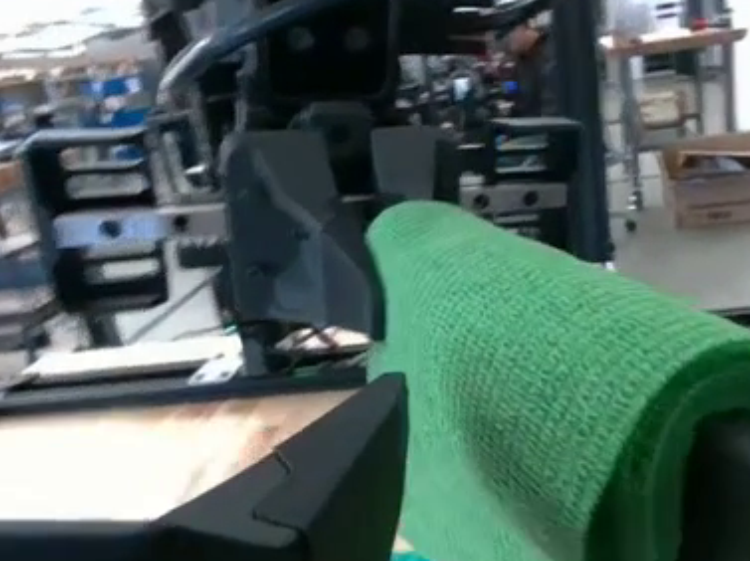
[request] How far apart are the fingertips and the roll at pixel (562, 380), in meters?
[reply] around 0.019 m
